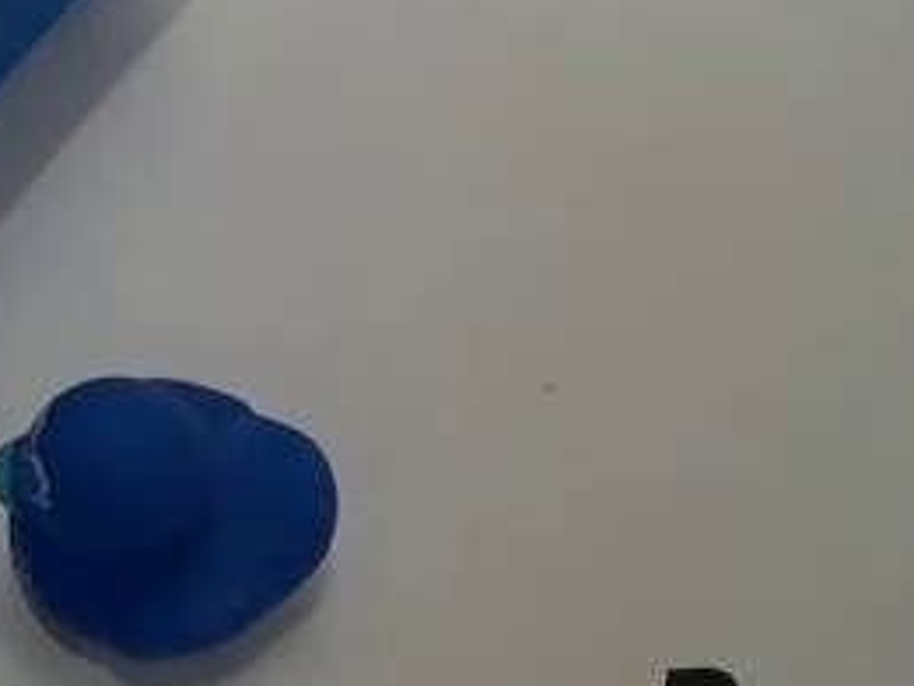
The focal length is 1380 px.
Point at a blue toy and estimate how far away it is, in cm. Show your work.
Position in the image: (169, 516)
Edges: (16, 561), (325, 458)
Apparent span = √((325 − 16)² + (561 − 458)²) = 326 px
Physical span ≈ 5.1 cm
Distance from the camera = focal length × physical span / apparent span = 1380 × 5.1 / 326 = 21.6 cm
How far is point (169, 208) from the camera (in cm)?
26.4
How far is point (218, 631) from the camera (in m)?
0.210
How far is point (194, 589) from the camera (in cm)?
20.8
